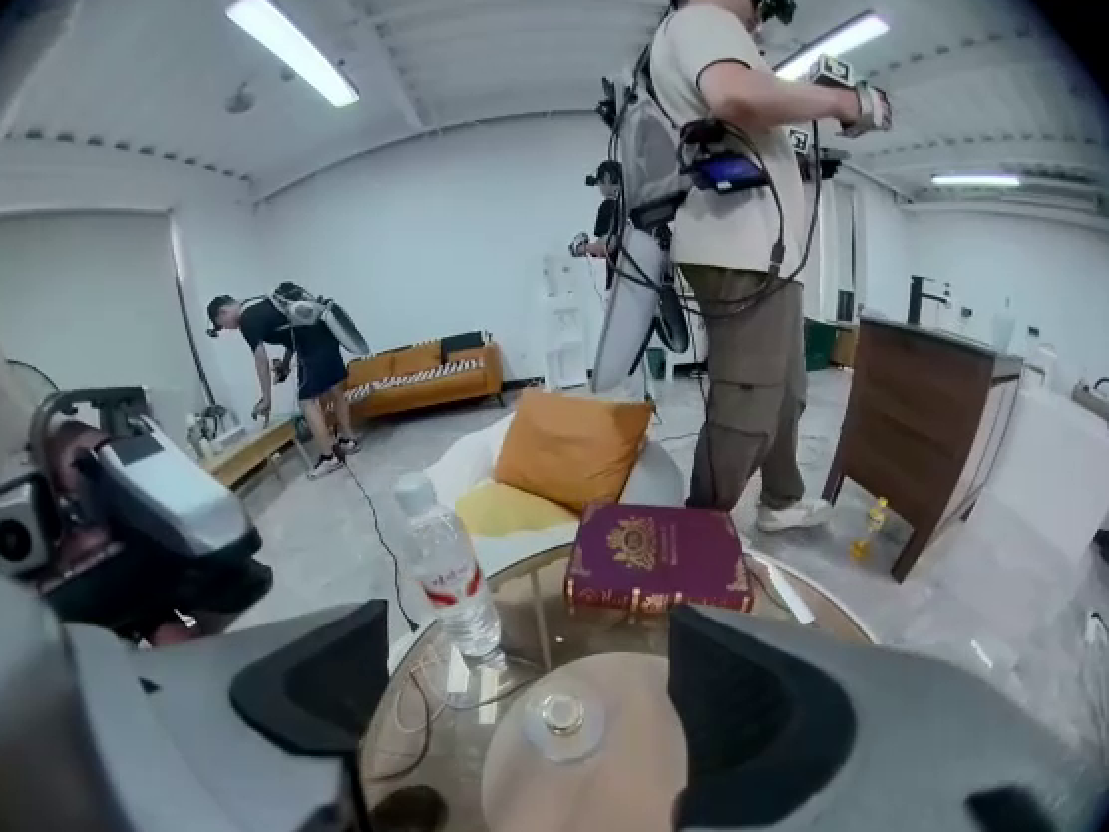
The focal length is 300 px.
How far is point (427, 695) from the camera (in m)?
0.324
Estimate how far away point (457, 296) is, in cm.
284.5
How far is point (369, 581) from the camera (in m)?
1.062
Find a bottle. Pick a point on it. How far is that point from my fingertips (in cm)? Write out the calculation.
Where the fingertips would meet: at (505, 603), depth: about 10.7 cm
Bottle: at (445, 565), depth: about 24.9 cm
Ahead = object depth - fingertip depth = 24.9 - 10.7 = 14.2 cm
Right of the fingertips: about -6.1 cm
Down from the fingertips: about 3.7 cm
Straight-line distance = sqrt(ahead^2 + right^2 + down^2) = sqrt(14.2^2 + (-6.1)^2 + 3.7^2) = 15.9 cm
